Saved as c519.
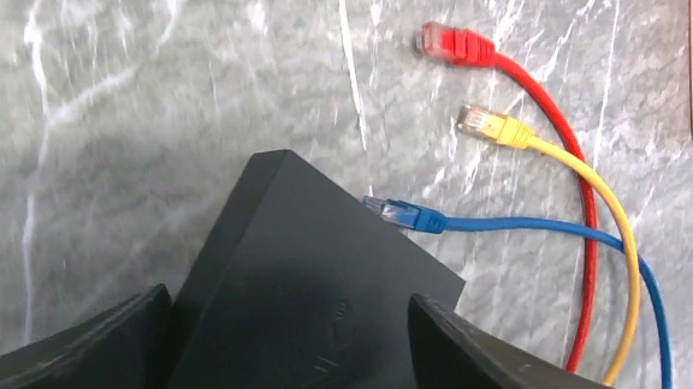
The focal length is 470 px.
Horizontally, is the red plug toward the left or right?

Right.

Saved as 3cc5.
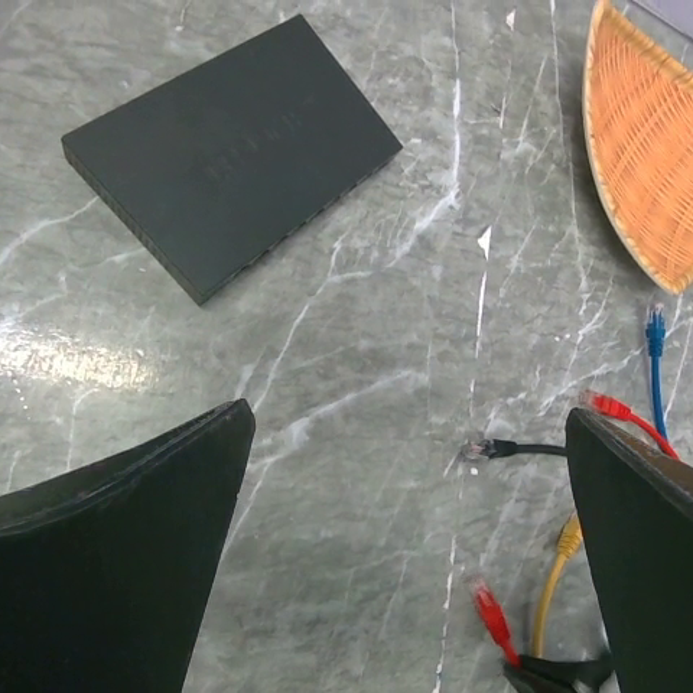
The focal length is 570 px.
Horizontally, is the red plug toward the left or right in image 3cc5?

Right.

